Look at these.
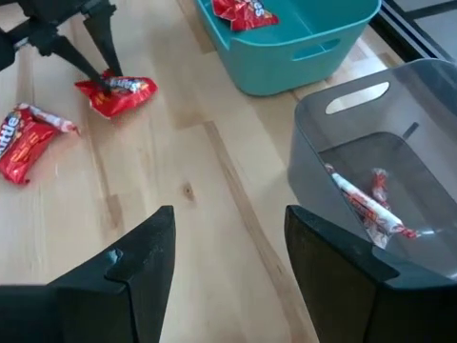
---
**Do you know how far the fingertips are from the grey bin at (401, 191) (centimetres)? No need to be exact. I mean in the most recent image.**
The gap from the gripper tips to the grey bin at (401, 191) is around 22 cm.

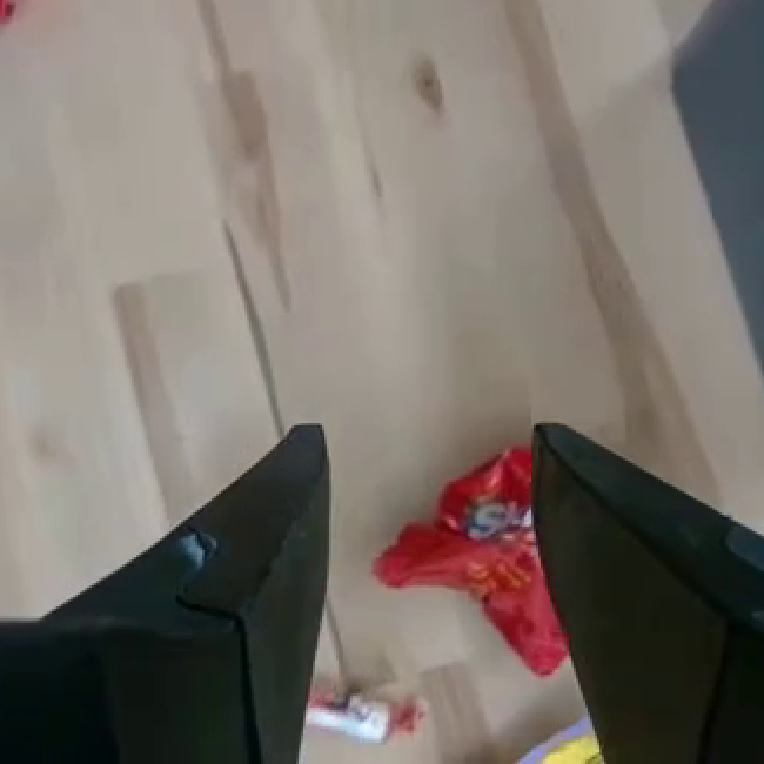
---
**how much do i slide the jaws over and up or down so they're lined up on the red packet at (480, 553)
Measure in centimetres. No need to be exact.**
Aiming the tool tip at the red packet at (480, 553) without moving forward requires 2 cm right and 9 cm down.

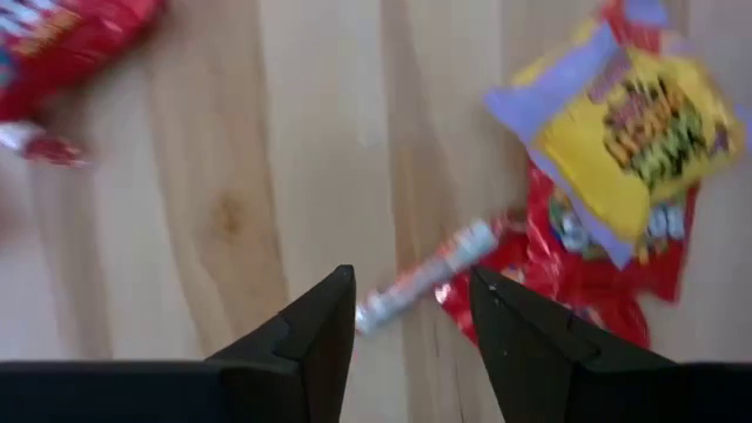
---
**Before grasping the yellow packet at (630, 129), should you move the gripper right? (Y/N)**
Y

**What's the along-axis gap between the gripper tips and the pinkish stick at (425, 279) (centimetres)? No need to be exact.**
Only counting the approach direction, the pinkish stick at (425, 279) is forward of the fingertip plane by 4 cm.

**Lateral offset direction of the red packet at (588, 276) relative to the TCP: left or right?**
To bring the tool in line with the red packet at (588, 276), nudge it right.

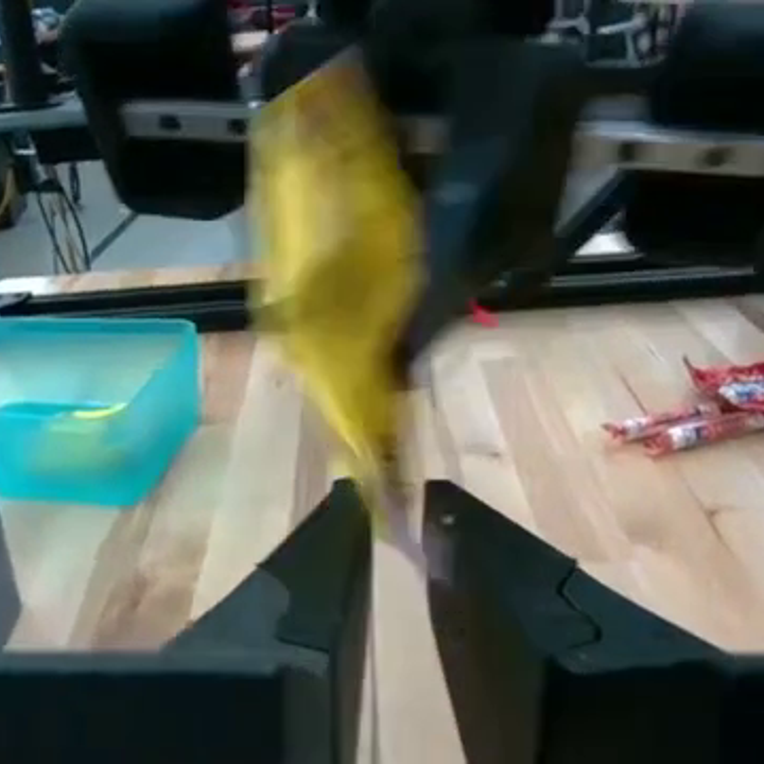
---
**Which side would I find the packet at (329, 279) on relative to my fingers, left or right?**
With the gripper as reference, the packet at (329, 279) sits to the left.

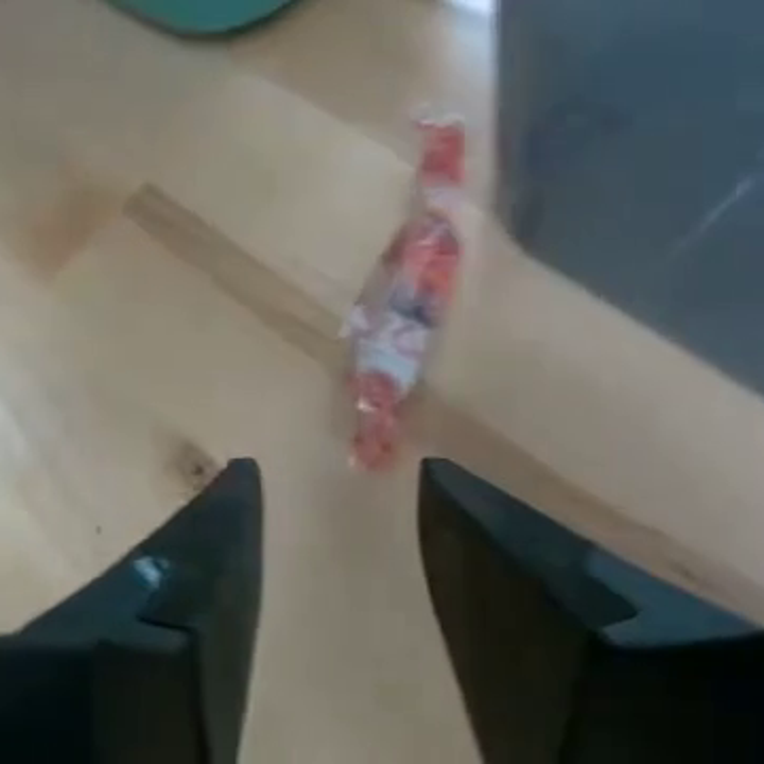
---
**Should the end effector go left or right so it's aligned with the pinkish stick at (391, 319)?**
Horizontally, the pinkish stick at (391, 319) is offset from the gripper to the right.

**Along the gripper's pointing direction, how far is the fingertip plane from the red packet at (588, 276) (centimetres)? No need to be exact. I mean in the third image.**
In the gripper's forward direction, the gap from the tips to the red packet at (588, 276) measures 3 cm.

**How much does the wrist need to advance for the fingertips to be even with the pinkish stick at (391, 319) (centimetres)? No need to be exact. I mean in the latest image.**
Projected onto the approach axis, the distance from the fingertips to the pinkish stick at (391, 319) comes to 6 cm.

